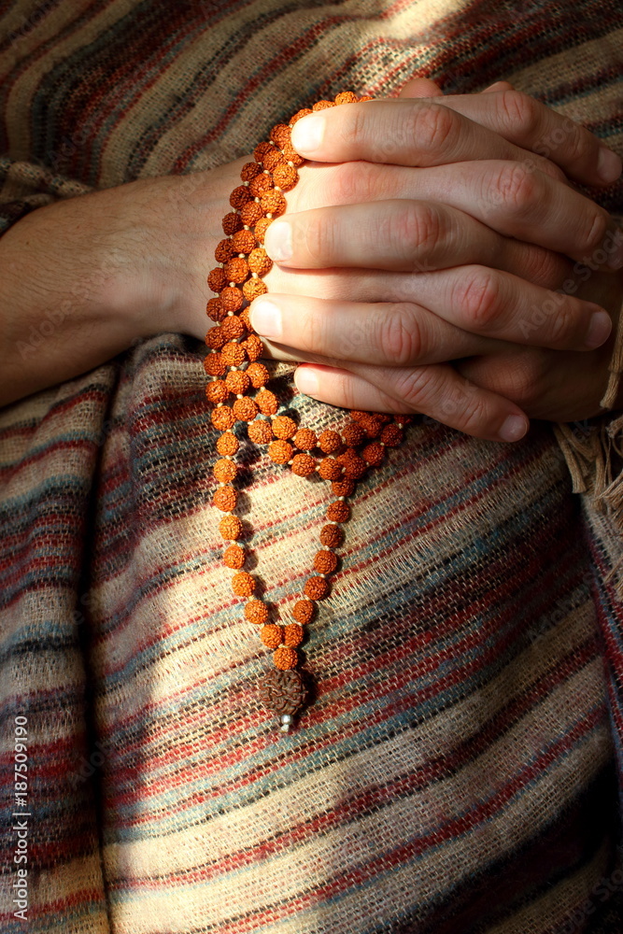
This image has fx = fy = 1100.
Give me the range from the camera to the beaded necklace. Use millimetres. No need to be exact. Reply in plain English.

That's 348 millimetres.

